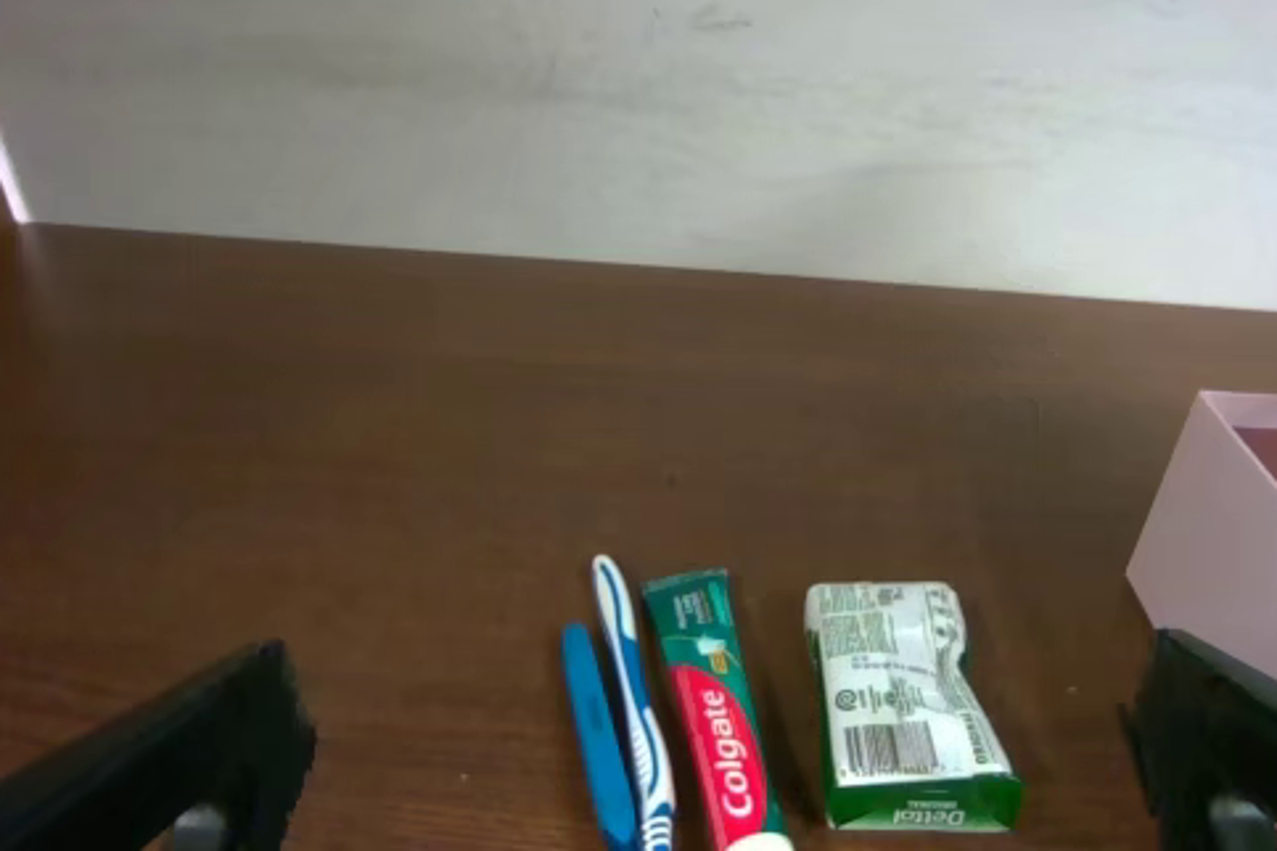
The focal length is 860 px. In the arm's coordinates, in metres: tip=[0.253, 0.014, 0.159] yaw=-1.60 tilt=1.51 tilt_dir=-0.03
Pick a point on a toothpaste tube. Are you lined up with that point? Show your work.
Toothpaste tube: pixel (686, 598)
Where the gripper would land if it went straight down: below the image
Error right in the image ~ -0.006 m
Error up in the image ~ 0.177 m
Image right, in the arm's axes = (cos(yaw), sin(yaw)) = (cos(-1.60), sin(-1.60)) = (-0.029, -1.000)
Image up, in the arm's axes = (-sin(yaw), cos(yaw)) = (1.000, -0.029)
Move = error right * image right + error up * image up = -0.006 * (-0.029, -1.000) + 0.177 * (1.000, -0.029) = (0.177, 0.001) m
New position = tip + move = (0.253, 0.014) + (0.177, 0.001) = (0.430, 0.015) m
Distance to move = sqrt(0.177**2 + 0.001**2) = 0.177 m
Lined up (within 0.02 m)? 0.177 >= 0.02, so no
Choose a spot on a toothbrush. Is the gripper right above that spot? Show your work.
Toothbrush: pixel (651, 762)
Where the gripper would land if it went straight down: below the image
Error right in the image ~ -0.013 m
Error up in the image ~ 0.104 m
Image right, in the arm's axes = (cos(yaw), sin(yaw)) = (cos(-1.60), sin(-1.60)) = (-0.029, -1.000)
Image up, in the arm's axes = (-sin(yaw), cos(yaw)) = (1.000, -0.029)
Move = error right * image right + error up * image up = -0.013 * (-0.029, -1.000) + 0.104 * (1.000, -0.029) = (0.104, 0.010) m
New position = tip + move = (0.253, 0.014) + (0.104, 0.010) = (0.357, 0.024) m
Distance to move = sqrt(0.104**2 + 0.010**2) = 0.104 m
Lined up (within 0.02 m)? 0.104 >= 0.02, so no
